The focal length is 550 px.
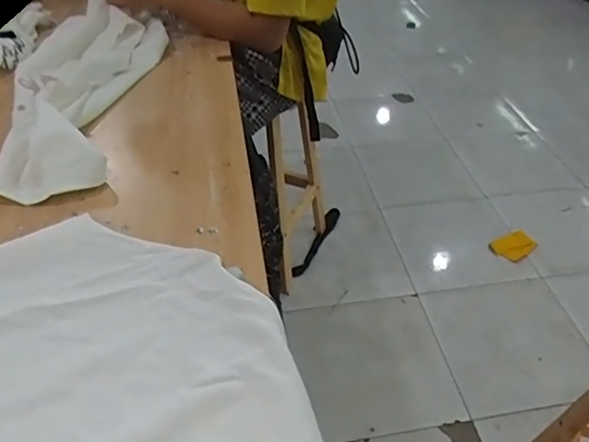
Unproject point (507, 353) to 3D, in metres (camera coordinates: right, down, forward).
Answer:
(0.545, 0.339, 1.392)

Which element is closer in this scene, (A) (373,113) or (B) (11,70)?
(B) (11,70)

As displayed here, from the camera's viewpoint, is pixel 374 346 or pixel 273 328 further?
pixel 374 346

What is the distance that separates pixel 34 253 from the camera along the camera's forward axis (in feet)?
1.907

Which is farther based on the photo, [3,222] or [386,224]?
[386,224]

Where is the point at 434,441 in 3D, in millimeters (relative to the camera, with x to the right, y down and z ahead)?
(317, 497, 1243)

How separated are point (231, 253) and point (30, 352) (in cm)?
20.8

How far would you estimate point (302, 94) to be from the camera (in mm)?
1227

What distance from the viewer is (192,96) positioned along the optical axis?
86.1 cm

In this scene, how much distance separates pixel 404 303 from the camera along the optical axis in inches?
61.06

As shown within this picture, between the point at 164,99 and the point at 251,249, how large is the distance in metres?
0.377

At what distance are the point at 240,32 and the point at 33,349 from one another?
2.300 ft

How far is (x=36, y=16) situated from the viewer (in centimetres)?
104.5

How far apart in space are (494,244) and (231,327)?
1393mm

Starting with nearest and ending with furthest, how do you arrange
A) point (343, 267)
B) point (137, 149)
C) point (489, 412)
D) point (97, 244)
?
point (97, 244), point (137, 149), point (489, 412), point (343, 267)

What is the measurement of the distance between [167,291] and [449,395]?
3.259 feet

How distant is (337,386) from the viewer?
134.1cm

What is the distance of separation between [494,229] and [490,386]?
613 millimetres

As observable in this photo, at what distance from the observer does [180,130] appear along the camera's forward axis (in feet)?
2.577

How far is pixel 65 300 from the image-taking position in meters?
0.548

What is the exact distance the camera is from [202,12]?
1.012 m

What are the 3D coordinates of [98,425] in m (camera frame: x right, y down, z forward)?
(-0.156, 0.163, 0.452)

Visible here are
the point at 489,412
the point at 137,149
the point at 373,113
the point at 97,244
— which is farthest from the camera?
the point at 373,113
